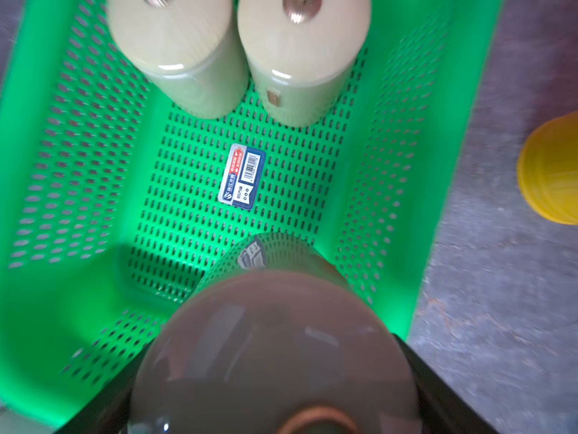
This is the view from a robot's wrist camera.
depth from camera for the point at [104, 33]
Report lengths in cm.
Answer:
16.8
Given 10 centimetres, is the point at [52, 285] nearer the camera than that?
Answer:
no
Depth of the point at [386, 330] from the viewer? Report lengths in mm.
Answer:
70
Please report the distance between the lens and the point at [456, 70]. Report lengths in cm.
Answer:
14.7
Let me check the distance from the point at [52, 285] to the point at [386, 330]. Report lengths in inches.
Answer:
9.3
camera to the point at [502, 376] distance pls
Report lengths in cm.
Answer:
24.5
